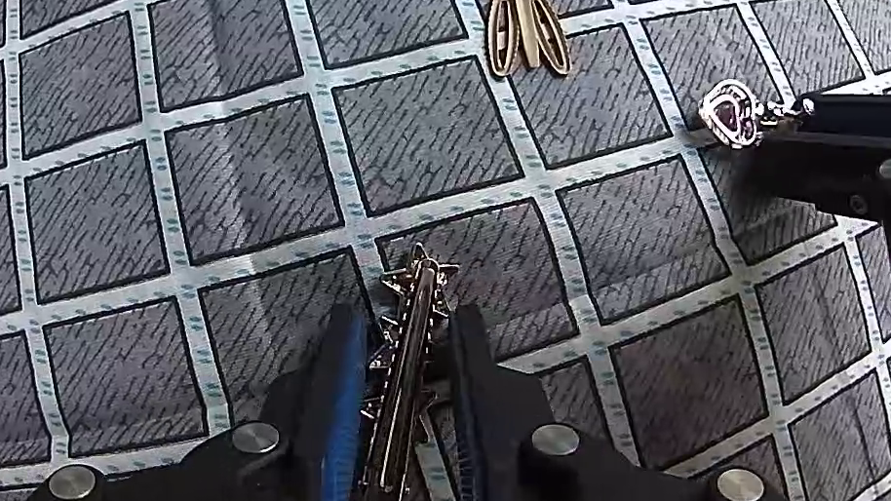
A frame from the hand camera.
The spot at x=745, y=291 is 0.0 in above the work surface.
